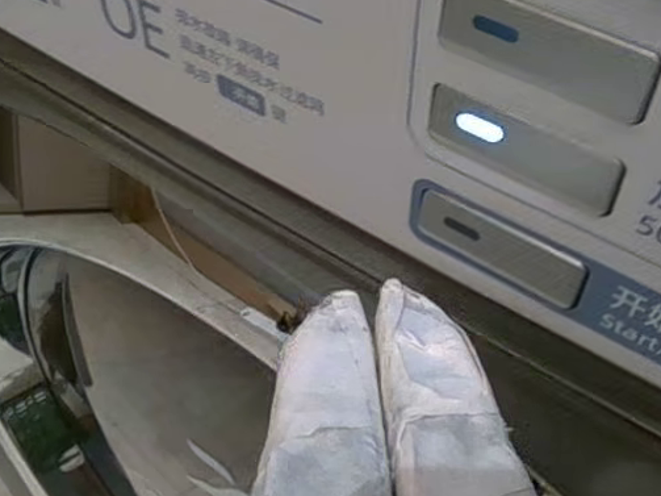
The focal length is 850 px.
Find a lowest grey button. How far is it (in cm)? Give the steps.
Pixel: (471, 232)
Edges: (418, 204), (580, 290)
Apparent size = √((580 − 418)² + (290 − 204)²) = 183 px
True size ≈ 2.9 cm
Depth = focal length × true size ÷ apparent size = 850 × 2.9 ÷ 183 = 13.5 cm
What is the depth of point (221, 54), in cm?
14.3
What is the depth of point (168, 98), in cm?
15.9
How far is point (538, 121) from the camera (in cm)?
11.3
